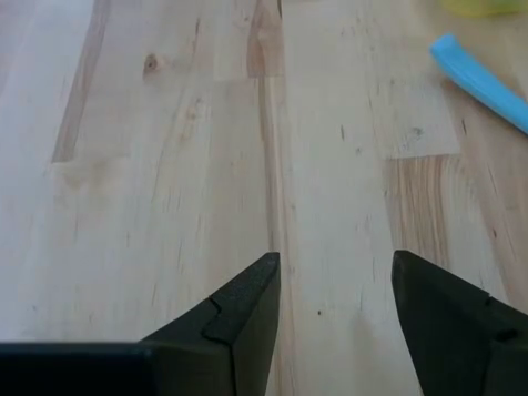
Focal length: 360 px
Looking down the gripper's axis, the fingertips are behind the blue-handled spoon located at (524, 111) by 9.0cm.
With respect to the fingers, the blue-handled spoon located at (524, 111) is located on the right.
In the wrist camera image, the vertical offset of the blue-handled spoon located at (524, 111) from the gripper's pointing line is 3.7cm up.
